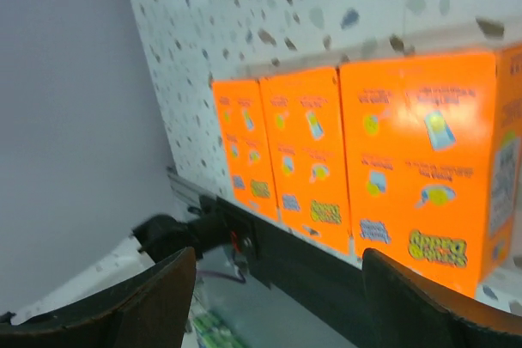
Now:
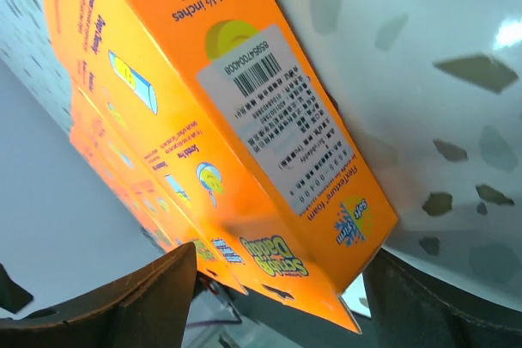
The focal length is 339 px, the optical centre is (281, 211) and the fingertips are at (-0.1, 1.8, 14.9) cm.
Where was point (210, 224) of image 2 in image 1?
[384, 211]
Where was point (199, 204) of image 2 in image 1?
[394, 199]
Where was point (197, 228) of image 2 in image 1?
[354, 205]
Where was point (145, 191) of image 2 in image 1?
[305, 155]
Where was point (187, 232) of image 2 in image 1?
[327, 197]
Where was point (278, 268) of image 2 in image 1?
[433, 256]
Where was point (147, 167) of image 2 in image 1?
[347, 151]
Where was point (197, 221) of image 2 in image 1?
[364, 203]
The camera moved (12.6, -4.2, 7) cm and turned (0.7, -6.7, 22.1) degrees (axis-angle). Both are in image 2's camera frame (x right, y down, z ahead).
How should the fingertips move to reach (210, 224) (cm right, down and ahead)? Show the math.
In image 1: (384, 211)
Lens distortion: small
Corrected for the turn = (384, 211) rotated by (-0.7, 6.7, -22.1) degrees = (421, 167)
Parallax in x = 421 - 210 = 211 px
Pixels from centre = 421 - 281 = 140 px
Depth = (focal length × move right - pixels from centre × move ahead) / parallax = (339 × 12.6 - 140 × 7) / 211 = (4271.4 - 980) / 211 = 3291.4 / 211 = 15.6 cm
Right of the camera = (x - centre x) × depth / focal length = (210 - 281) × 15.6 / 339 = -3.3 cm
Down from the camera = (y - centre y) × depth / focal length = (224 - 211) × 15.6 / 339 = 0.6 cm
Offset = (right, down, depth) - fingertips = (-3.3, 0.6, 15.6) - (-0.1, 1.8, 14.9) = (-3.2, -1.2, 0.7) cm
Would closing now pinch that exact spot? maybe
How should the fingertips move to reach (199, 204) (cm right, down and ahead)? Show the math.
In image 1: (394, 199)
Lens distortion: small
Corrected for the turn = (394, 199) rotated by (-0.7, 6.7, -22.1) degrees = (426, 151)
Parallax in x = 426 - 199 = 227 px
Pixels from centre = 426 - 281 = 145 px
Depth = (focal length × move right - pixels from centre × move ahead) / parallax = (339 × 12.6 - 145 × 7) / 227 = (4271.4 - 1015) / 227 = 3256.4 / 227 = 14.3 cm
Right of the camera = (x - centre x) × depth / focal length = (199 - 281) × 14.3 / 339 = -3.5 cm
Down from the camera = (y - centre y) × depth / focal length = (204 - 211) × 14.3 / 339 = -0.3 cm
Offset = (right, down, depth) - fingertips = (-3.5, -0.3, 14.3) - (-0.1, 1.8, 14.9) = (-3.4, -2.1, -0.6) cm
Would closing now pinch that exact spot? no
